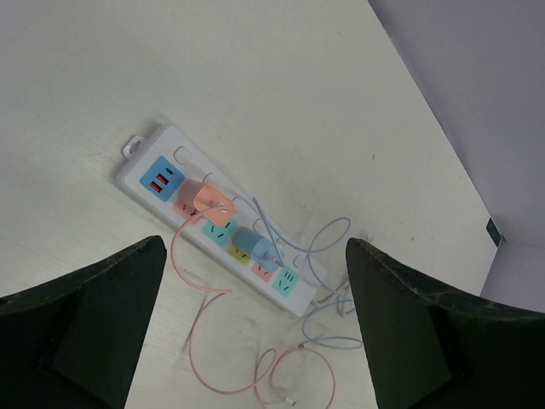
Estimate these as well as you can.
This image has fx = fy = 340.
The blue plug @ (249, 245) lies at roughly 35.6 cm from the camera.
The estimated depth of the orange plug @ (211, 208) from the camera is 31.4 cm.
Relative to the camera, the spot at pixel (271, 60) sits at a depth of 41.9 cm.
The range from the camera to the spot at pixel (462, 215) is 76.1 cm.
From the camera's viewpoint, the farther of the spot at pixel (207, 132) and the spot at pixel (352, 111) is the spot at pixel (352, 111).
